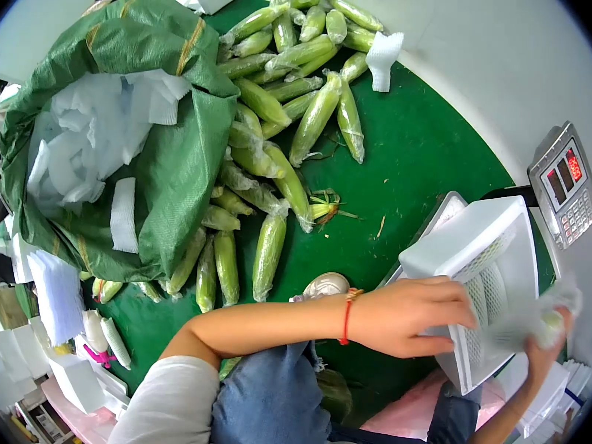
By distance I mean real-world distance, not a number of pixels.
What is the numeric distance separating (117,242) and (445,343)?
0.648 m

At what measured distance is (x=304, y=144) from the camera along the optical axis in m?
0.528

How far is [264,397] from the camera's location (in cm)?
15.7

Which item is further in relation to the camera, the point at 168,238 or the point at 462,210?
the point at 462,210

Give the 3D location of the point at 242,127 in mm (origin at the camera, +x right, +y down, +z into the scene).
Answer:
(-108, -193, 426)

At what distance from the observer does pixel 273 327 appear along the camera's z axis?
0.216m

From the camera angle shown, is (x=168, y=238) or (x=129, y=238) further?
(x=129, y=238)

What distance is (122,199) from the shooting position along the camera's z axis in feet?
1.527

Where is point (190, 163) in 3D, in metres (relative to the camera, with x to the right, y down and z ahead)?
(-0.188, -0.105, 0.368)

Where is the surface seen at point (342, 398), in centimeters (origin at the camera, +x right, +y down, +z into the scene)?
(11.3, 41.5, 41.0)

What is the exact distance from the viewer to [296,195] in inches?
20.63

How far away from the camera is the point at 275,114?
0.462 m

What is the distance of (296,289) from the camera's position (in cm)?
57.1

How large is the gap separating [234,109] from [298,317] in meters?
0.323

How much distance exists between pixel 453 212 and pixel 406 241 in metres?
0.151

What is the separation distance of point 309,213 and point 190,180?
280 millimetres

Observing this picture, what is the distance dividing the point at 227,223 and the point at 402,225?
0.434 meters

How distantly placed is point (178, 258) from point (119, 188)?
11.12 inches

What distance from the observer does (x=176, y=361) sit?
18.2 cm

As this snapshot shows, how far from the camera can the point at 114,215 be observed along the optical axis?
1.456 feet
